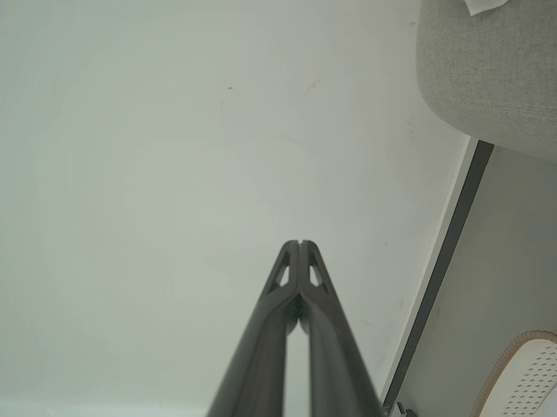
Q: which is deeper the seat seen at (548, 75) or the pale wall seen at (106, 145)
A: the pale wall
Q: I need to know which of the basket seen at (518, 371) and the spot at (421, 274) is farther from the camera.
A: the spot at (421, 274)
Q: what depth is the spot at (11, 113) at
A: about 616 millimeters
